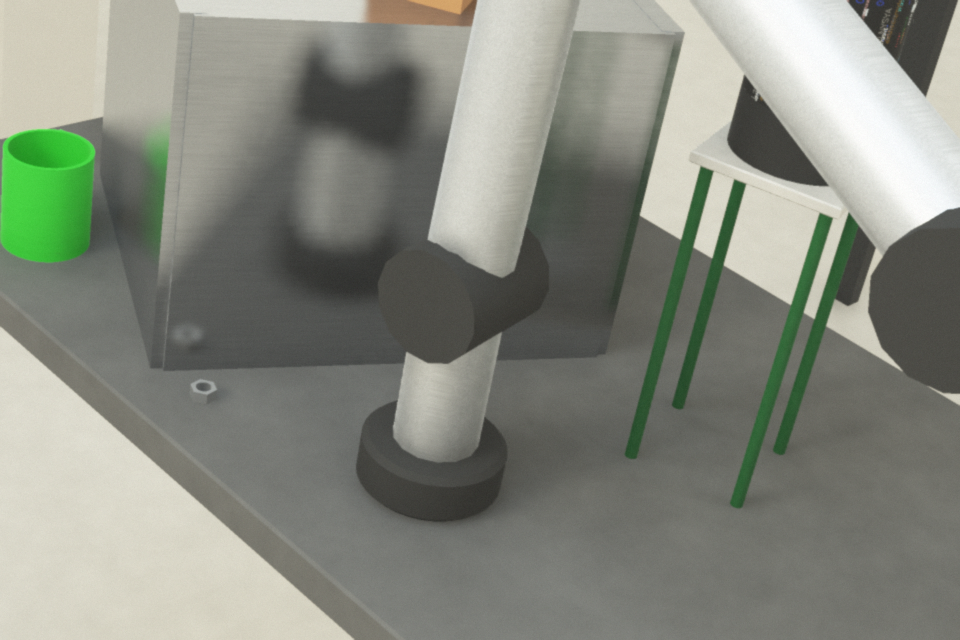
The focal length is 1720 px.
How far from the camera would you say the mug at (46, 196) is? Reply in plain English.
That's 125.1 cm.

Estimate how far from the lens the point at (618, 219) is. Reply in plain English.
The camera is 123.3 cm from the point at (618, 219).

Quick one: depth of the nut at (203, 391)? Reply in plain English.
It's 115.9 cm away.

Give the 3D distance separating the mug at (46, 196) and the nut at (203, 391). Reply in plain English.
Around 21.0 cm, point to point.

